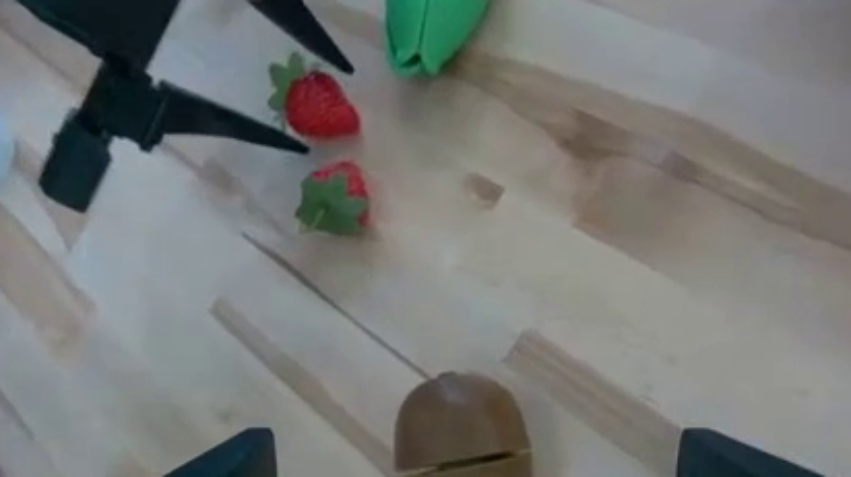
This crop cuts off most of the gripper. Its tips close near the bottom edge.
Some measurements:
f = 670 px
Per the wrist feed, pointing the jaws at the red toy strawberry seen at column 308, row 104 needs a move up.
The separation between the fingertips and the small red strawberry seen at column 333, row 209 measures 212 mm.
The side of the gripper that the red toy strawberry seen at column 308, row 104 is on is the left.
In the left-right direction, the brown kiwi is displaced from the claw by 1 mm left.
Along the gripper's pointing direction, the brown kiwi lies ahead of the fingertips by 111 mm.
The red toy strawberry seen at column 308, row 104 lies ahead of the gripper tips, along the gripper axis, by 239 mm.
